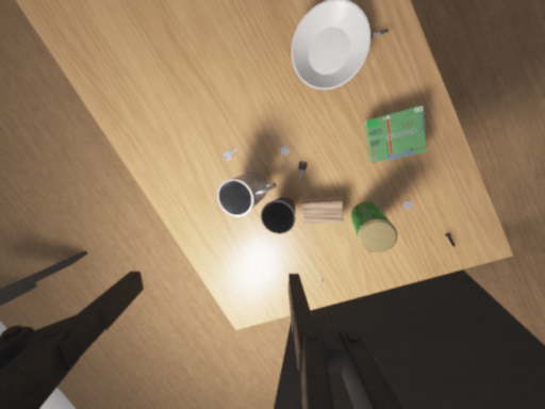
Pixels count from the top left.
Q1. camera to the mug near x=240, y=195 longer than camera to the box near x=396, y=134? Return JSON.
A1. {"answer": true}

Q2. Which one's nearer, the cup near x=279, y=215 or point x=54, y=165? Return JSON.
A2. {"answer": "cup near x=279, y=215"}

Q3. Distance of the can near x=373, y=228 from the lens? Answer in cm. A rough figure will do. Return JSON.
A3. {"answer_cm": 36}

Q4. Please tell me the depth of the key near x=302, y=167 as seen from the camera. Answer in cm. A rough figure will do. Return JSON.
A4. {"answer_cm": 48}

